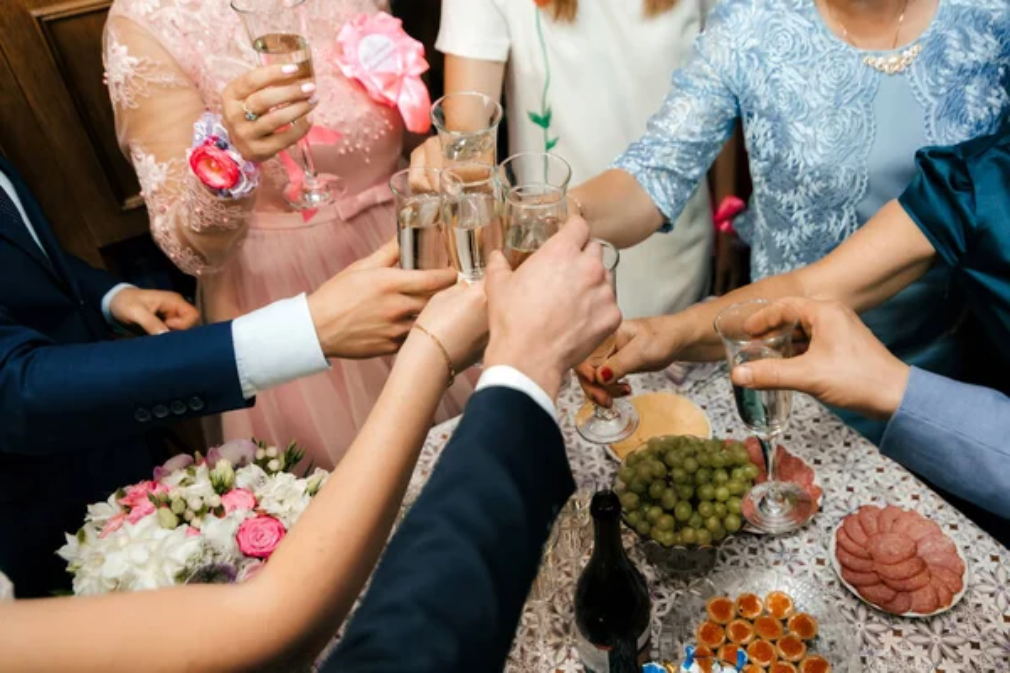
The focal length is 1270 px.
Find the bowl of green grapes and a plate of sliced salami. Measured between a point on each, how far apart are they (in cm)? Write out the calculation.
Bowl of green grapes: pixel (684, 498), depth ≈ 121.1 cm
Plate of sliced salami: pixel (898, 561), depth ≈ 117.7 cm
Difference across the image ≈ 20.1 cm
Depth difference = 121.1 − 117.7 = 3.4 cm
Distance = √(difference across the image² + depth difference²) = √(20.1² + 3.4²) = 20.4 cm
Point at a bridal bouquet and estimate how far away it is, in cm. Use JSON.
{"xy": [192, 520], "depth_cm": 118.3}
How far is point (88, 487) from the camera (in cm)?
140.8
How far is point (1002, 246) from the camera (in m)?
1.26
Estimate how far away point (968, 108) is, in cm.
138.5
